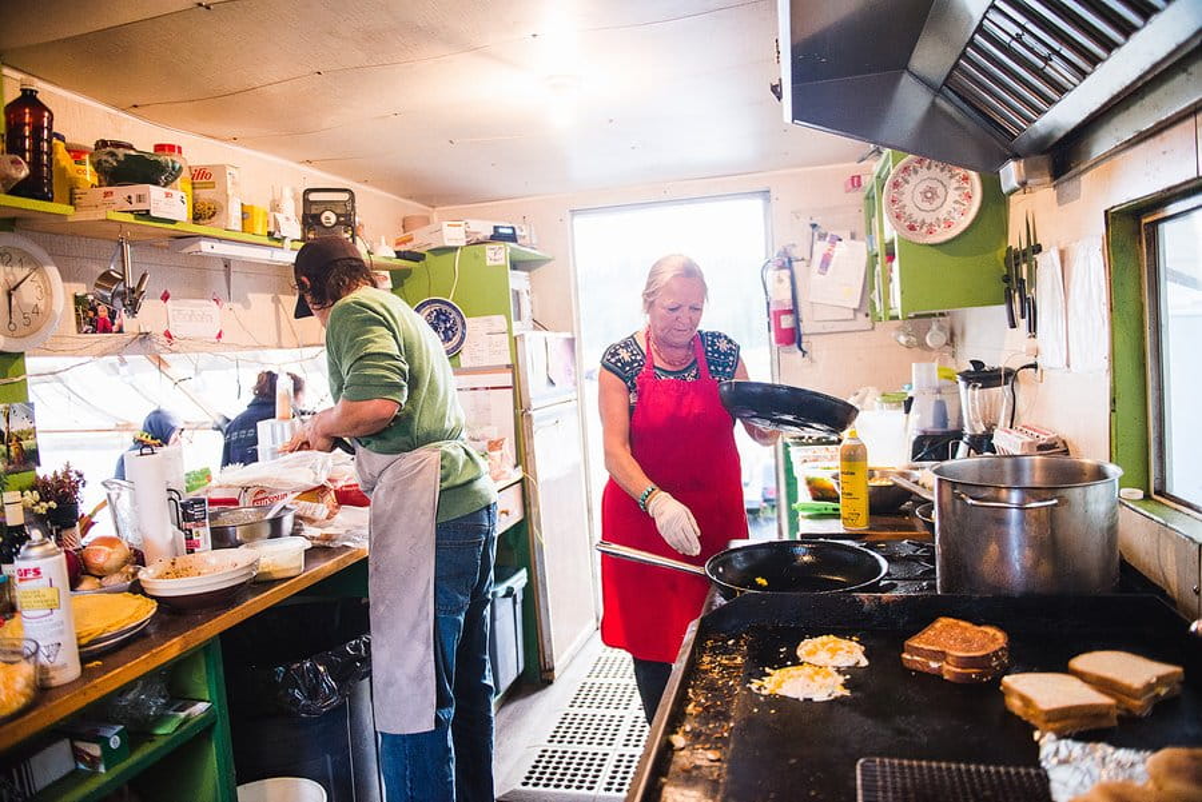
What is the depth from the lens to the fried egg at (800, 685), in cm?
117.8
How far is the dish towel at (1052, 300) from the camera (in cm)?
207.2
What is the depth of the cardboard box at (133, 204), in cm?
219.1
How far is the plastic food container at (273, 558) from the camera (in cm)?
203.9
